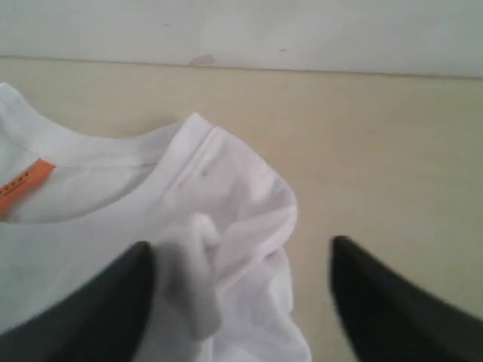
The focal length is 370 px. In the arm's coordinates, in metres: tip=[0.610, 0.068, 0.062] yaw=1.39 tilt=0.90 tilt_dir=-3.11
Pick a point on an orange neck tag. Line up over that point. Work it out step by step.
Orange neck tag: pixel (23, 184)
Spot straight below the gripper: (265, 293)
Error right in the picture: about -0.143 m
Error up in the picture: about 0.067 m
Picture right, in the arm's axes = (cos(yaw), sin(yaw)) = (cos(1.39), sin(1.39)) = (0.180, 0.984)
Picture up, in the arm's axes = (-sin(yaw), cos(yaw)) = (-0.984, 0.180)
Move = error right * picture right + error up * picture up = -0.143 * (0.180, 0.984) + 0.067 * (-0.984, 0.180) = (-0.092, -0.129) m
Target = tip + move = (0.610, 0.068) + (-0.092, -0.129) = (0.518, -0.061) m
Length of the move = sqrt((-0.092)^2 + (-0.129)^2) = 0.158 m
Already lined up (within 0.02 m)? 0.158 >= 0.02, so no
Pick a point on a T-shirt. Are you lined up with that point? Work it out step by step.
T-shirt: pixel (183, 188)
Spot straight below the gripper: (265, 293)
Error right in the picture: about -0.042 m
Error up in the picture: about 0.054 m
Picture right, in the arm's axes = (cos(yaw), sin(yaw)) = (cos(1.39), sin(1.39)) = (0.180, 0.984)
Picture up, in the arm's axes = (-sin(yaw), cos(yaw)) = (-0.984, 0.180)
Move = error right * picture right + error up * picture up = -0.042 * (0.180, 0.984) + 0.054 * (-0.984, 0.180) = (-0.061, -0.032) m
Target = tip + move = (0.610, 0.068) + (-0.061, -0.032) = (0.549, 0.036) m
Length of the move = sqrt((-0.061)^2 + (-0.032)^2) = 0.069 m
Lined up (within 0.02 m)? 0.069 >= 0.02, so no
